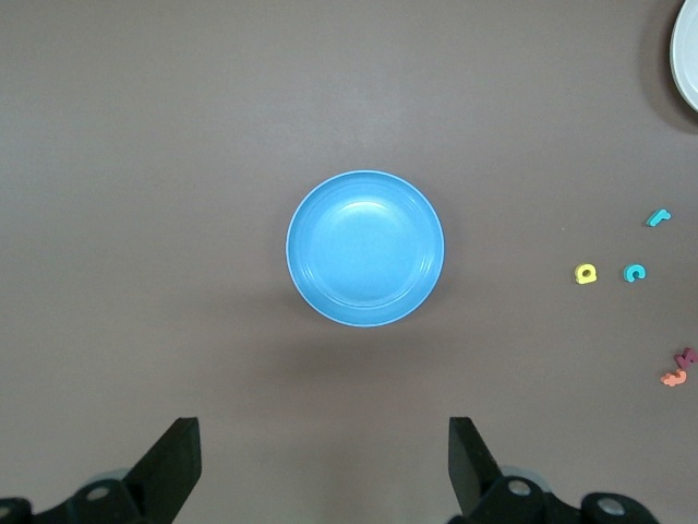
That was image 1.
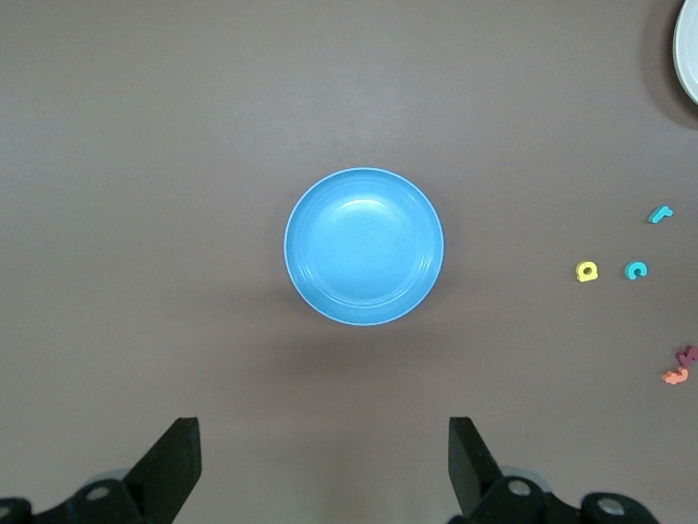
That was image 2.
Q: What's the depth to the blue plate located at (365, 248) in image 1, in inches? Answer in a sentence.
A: In camera coordinates, the blue plate located at (365, 248) in image 1 has a depth of 21.5 inches.
